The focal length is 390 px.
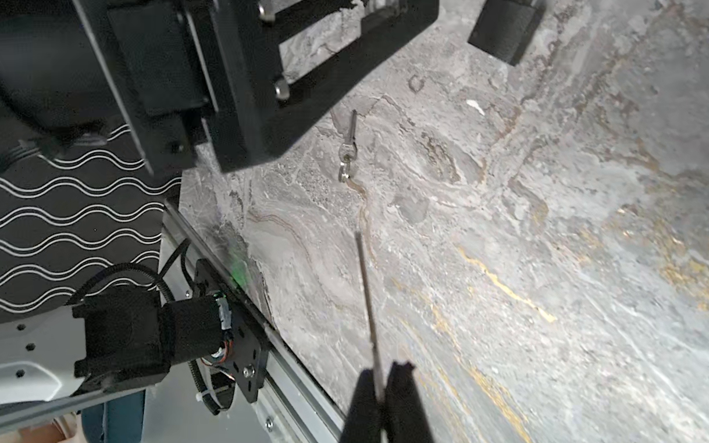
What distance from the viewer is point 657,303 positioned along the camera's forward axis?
157 millimetres

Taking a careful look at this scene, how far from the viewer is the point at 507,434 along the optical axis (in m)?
0.218

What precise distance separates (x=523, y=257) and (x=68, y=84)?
19.9 cm

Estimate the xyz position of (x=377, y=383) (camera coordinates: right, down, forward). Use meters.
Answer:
(0.005, 0.033, 0.092)

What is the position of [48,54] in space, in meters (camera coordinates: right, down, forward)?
(-0.084, -0.044, 0.110)

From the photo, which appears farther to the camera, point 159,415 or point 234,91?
point 159,415

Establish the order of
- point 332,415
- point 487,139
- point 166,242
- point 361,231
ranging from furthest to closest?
point 166,242
point 332,415
point 361,231
point 487,139

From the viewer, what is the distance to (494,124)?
20.9 centimetres

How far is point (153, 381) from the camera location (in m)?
0.436

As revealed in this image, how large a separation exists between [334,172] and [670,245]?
0.234m

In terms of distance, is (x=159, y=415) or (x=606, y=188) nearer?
(x=606, y=188)

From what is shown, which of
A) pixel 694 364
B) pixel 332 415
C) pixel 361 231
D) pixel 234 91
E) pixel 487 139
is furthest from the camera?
pixel 332 415

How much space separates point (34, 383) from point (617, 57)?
46.5cm

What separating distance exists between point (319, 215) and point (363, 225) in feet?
0.199

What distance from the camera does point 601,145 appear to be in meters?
0.167

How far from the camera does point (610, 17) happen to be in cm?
15.8

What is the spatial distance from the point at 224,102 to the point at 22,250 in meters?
0.676

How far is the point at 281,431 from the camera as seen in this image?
1.312 ft

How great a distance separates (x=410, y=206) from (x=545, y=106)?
0.107 meters

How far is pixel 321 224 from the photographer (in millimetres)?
345

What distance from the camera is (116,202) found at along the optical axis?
2.179 feet

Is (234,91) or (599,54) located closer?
(234,91)

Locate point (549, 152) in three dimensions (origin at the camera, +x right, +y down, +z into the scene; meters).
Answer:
(0.098, -0.033, 0.186)
